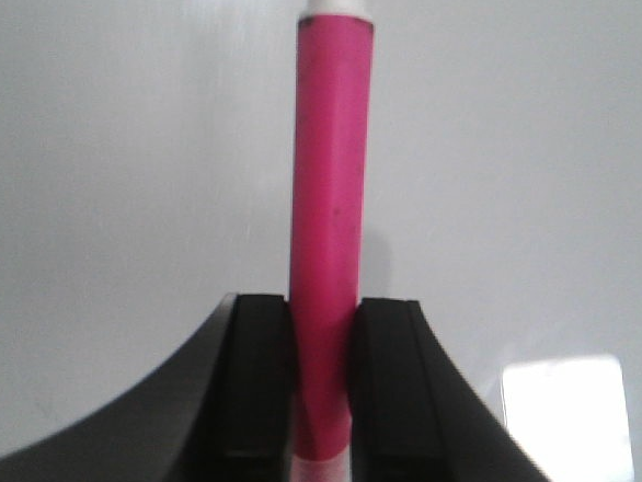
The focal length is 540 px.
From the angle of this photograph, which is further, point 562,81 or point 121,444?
point 562,81

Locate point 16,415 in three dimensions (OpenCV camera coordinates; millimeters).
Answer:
(-106, 61, 192)

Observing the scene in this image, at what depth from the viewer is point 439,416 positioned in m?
0.080

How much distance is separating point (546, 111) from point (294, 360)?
136mm

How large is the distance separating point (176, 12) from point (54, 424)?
14.9 cm

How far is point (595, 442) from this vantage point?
0.194m

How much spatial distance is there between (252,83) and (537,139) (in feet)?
0.333

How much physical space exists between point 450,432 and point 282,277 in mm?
120

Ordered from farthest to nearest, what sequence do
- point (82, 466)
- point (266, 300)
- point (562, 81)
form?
point (562, 81) → point (266, 300) → point (82, 466)

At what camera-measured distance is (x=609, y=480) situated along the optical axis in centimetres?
19.5

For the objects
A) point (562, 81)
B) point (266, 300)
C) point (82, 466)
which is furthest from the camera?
point (562, 81)

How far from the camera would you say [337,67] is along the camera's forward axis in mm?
95

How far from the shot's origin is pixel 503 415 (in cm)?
19.4

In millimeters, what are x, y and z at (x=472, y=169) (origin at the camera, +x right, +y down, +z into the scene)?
(53, -25, 189)

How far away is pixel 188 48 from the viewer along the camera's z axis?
18.4 cm

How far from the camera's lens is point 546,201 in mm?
190

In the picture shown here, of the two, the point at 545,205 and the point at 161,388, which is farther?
the point at 545,205

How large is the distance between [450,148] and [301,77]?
0.338 feet

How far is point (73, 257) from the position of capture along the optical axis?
190 mm

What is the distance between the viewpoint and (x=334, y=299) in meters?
0.106

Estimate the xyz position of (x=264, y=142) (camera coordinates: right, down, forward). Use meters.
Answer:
(-0.020, -0.035, 0.188)

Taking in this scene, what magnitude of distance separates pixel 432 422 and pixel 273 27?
0.487 ft
